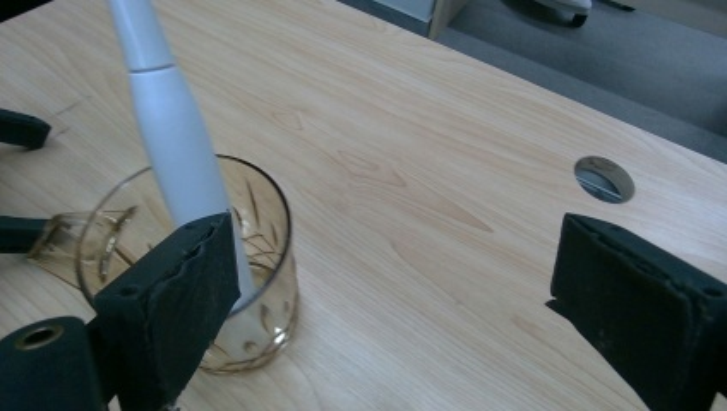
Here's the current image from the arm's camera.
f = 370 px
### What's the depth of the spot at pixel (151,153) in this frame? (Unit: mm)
about 131 mm

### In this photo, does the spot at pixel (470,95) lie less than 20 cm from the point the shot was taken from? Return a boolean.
false

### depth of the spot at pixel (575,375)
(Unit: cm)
about 22.0 cm

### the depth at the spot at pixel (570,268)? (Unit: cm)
about 8.8 cm

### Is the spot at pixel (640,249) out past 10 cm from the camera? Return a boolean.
false

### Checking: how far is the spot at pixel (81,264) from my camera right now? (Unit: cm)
about 13.3 cm

